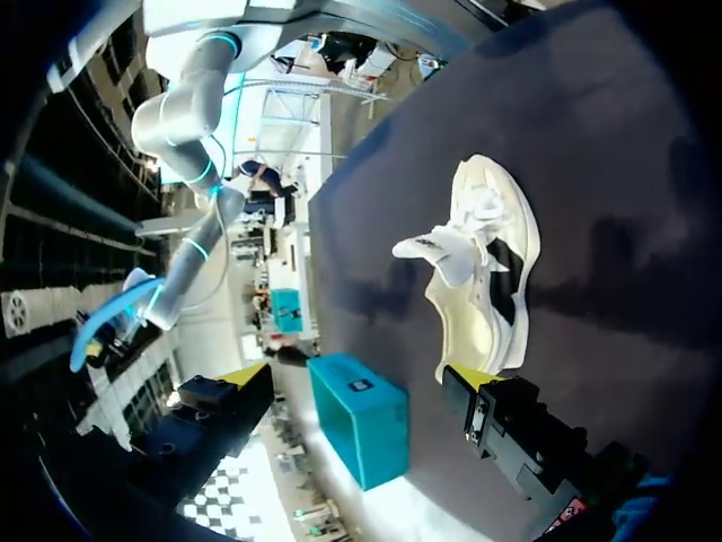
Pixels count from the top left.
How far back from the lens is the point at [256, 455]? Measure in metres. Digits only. 4.85
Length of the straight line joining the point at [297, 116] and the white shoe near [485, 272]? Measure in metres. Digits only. 3.58
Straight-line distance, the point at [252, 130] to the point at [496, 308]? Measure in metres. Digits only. 3.68
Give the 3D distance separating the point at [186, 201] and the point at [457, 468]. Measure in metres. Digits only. 7.64
